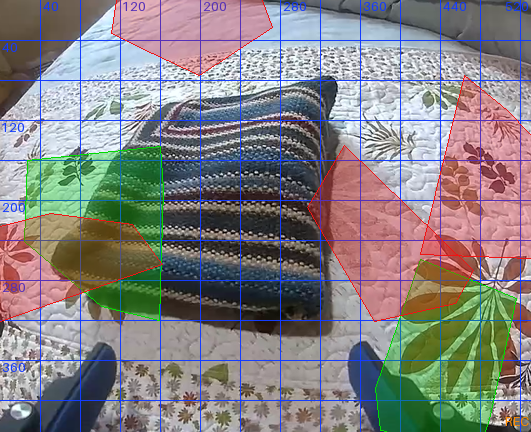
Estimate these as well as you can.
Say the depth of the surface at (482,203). roughly 0.305 metres
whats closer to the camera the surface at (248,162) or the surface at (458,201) the surface at (248,162)
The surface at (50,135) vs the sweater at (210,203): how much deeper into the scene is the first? roughly 0.256 metres
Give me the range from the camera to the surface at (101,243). roughly 0.257 metres
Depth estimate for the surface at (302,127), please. roughly 0.283 metres
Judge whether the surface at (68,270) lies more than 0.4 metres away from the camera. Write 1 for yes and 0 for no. 0
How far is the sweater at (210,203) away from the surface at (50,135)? roughly 0.482 metres
